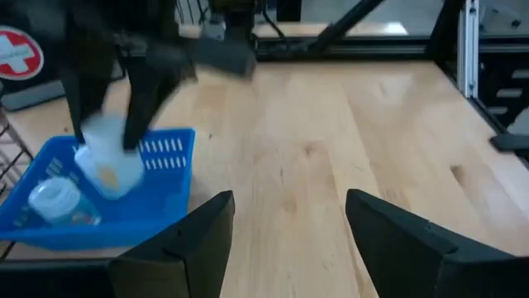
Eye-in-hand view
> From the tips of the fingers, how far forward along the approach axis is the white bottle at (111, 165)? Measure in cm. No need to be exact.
9
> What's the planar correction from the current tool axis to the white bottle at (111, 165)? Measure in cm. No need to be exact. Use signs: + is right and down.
(-13, 2)
